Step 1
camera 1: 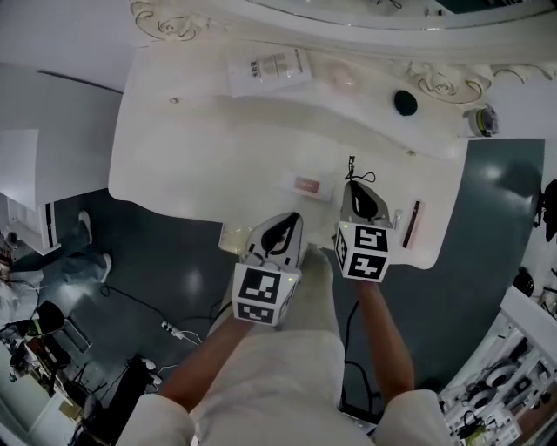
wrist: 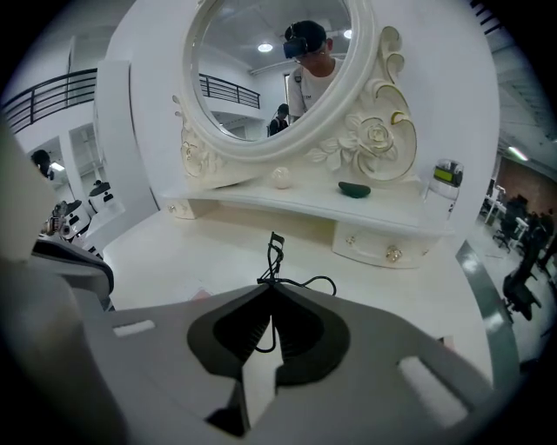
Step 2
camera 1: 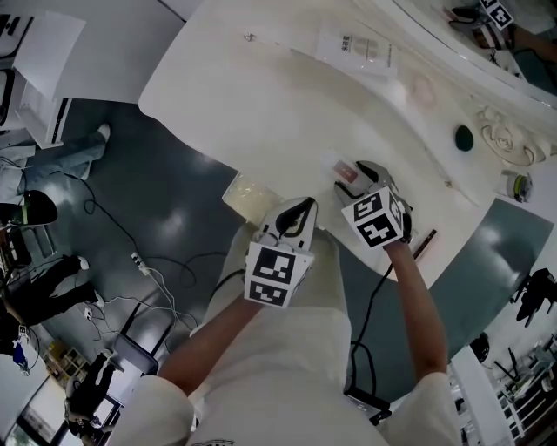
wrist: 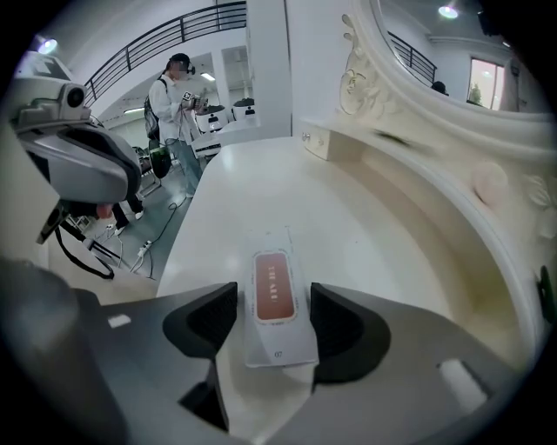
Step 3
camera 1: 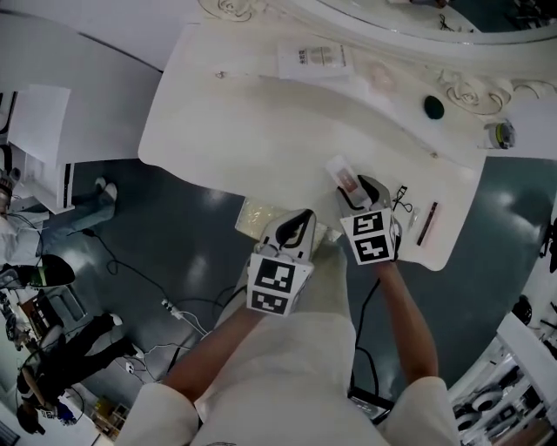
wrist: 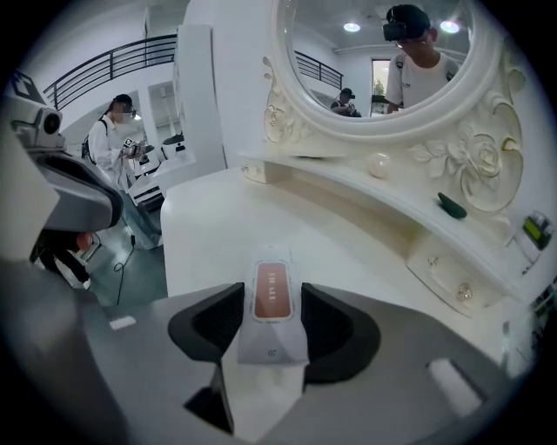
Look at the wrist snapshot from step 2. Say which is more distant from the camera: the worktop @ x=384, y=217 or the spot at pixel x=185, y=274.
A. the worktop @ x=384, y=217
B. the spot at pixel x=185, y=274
A. the worktop @ x=384, y=217
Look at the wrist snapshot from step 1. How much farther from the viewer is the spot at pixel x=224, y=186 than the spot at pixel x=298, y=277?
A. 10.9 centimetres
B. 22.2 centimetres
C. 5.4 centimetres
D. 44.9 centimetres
A. 10.9 centimetres
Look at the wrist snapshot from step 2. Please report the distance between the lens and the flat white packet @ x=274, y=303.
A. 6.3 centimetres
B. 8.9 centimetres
B. 8.9 centimetres
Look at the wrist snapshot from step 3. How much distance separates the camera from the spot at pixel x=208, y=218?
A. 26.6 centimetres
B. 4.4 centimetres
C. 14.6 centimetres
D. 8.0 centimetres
A. 26.6 centimetres
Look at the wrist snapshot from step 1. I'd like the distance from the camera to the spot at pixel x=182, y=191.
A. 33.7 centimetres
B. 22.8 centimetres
A. 33.7 centimetres
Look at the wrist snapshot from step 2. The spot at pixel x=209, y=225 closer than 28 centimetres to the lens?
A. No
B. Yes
B. Yes
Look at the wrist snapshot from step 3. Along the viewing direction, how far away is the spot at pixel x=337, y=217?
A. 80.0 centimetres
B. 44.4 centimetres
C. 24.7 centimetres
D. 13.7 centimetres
C. 24.7 centimetres
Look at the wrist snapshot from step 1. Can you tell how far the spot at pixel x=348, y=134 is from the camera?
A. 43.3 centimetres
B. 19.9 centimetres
B. 19.9 centimetres
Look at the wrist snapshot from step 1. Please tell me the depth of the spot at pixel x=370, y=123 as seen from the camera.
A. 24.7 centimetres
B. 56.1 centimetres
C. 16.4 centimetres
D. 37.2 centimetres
C. 16.4 centimetres
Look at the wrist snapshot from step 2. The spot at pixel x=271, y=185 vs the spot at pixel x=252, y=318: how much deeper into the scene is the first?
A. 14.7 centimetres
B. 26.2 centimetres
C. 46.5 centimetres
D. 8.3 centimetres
A. 14.7 centimetres
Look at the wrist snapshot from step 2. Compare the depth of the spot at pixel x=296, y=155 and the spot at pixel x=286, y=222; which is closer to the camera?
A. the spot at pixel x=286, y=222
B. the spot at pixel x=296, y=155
A. the spot at pixel x=286, y=222
